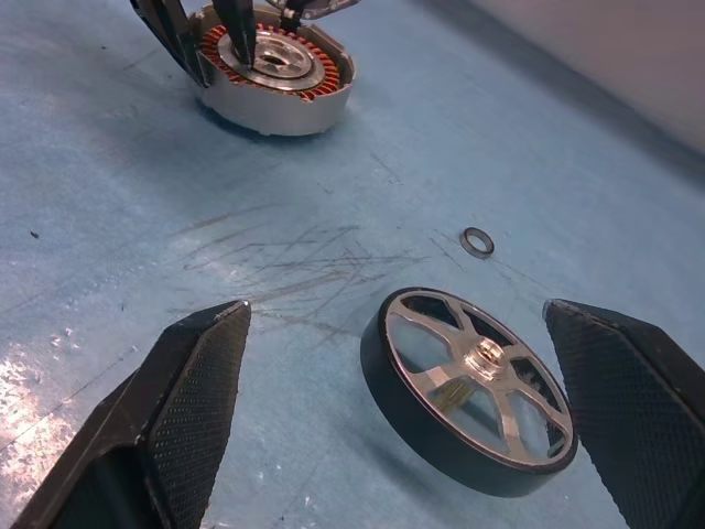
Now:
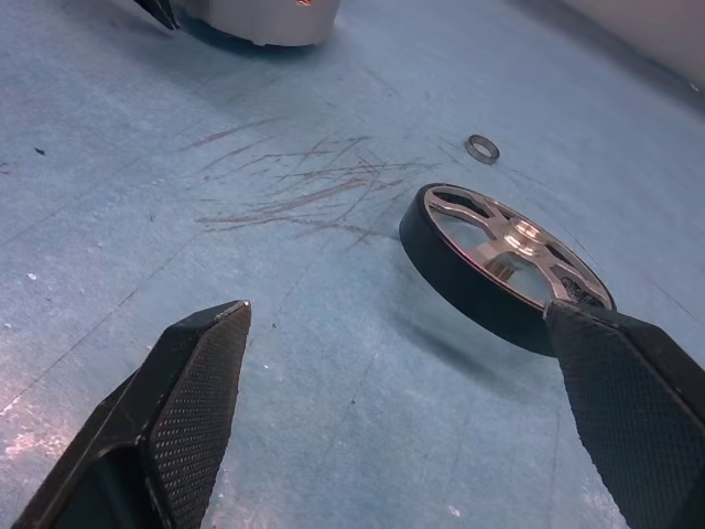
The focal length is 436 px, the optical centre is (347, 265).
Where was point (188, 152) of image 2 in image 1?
[174, 239]
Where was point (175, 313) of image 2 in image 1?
hidden
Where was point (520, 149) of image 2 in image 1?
[519, 243]
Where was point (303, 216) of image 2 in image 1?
[274, 310]
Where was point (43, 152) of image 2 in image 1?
[37, 236]
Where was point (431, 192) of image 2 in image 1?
[399, 300]
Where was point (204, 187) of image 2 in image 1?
[181, 276]
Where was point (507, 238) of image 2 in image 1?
[466, 359]
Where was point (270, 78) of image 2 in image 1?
[271, 163]
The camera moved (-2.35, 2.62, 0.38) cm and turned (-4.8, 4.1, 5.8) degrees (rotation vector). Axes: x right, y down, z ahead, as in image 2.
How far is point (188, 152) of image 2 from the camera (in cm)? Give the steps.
Match in image 1: (174, 239)
Lens distortion: small
Corrected for the turn = (174, 239) rotated by (4.8, -4.1, -5.8) degrees = (132, 221)
Disparity in y = 221 - 152 = 69 px
Pixels from centre = 221 - 265 = -44 px
Depth = (focal length * move down - pixels from centre * move ahead) / disparity = (436 * 2.62 - (-44) * 0.38) / 69 = (1142.32 - (-16.72)) / 69 = 1159.04 / 69 = 16.8 cm
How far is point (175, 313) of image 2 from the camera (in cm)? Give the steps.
Match in image 1: hidden, so can't triangulate
Estimated depth ≈ 12.8 cm
